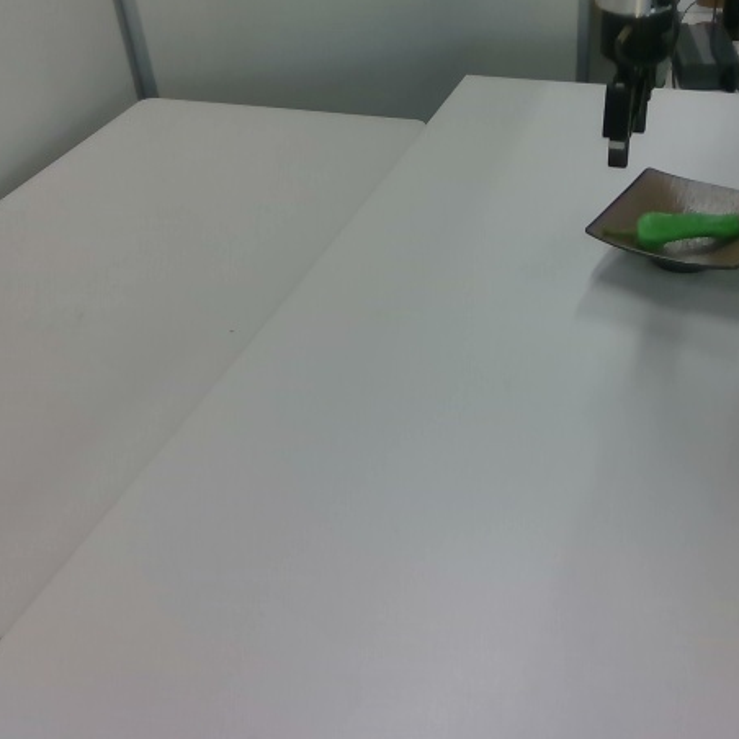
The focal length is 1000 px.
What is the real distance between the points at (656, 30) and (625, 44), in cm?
3.4
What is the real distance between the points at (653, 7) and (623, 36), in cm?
4.4
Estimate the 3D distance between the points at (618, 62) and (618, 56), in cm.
0.7
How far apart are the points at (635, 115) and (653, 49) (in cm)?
7.1
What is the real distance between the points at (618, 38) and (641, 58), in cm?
3.2
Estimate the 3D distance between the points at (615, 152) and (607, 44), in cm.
11.6
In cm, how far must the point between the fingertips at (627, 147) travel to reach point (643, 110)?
5.3
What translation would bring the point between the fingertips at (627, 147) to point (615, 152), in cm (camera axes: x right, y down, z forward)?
-2.4, 1.6, -5.3
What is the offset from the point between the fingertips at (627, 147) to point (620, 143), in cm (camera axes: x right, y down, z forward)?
-2.1, 0.7, -6.2
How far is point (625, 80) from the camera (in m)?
1.073
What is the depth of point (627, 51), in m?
1.056
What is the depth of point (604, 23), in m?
1.065
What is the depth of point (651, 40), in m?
1.046
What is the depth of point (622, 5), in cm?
102.4
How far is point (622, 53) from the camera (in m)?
1.060
